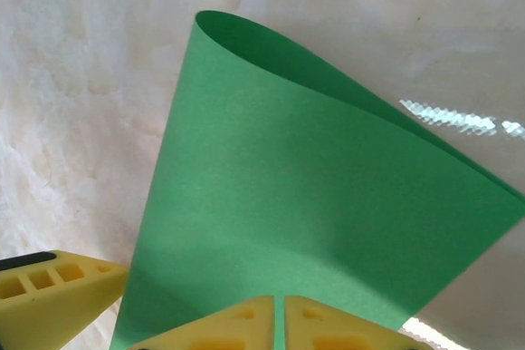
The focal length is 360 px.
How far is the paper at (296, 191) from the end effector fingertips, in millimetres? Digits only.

35

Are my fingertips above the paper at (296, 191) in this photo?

no

